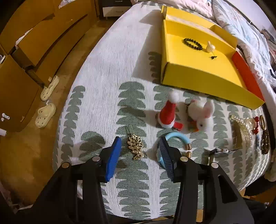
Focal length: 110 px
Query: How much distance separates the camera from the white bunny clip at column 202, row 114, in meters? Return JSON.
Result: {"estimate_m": 0.145}
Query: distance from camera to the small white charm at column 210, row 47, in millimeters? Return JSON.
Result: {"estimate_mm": 235}
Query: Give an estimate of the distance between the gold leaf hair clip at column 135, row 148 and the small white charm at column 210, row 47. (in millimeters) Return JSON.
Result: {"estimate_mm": 363}
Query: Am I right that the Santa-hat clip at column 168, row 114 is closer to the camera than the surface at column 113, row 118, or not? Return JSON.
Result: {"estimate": true}
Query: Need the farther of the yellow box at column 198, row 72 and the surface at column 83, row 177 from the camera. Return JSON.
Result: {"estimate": "yellow box at column 198, row 72"}
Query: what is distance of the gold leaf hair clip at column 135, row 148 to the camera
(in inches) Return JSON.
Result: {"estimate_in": 5.9}
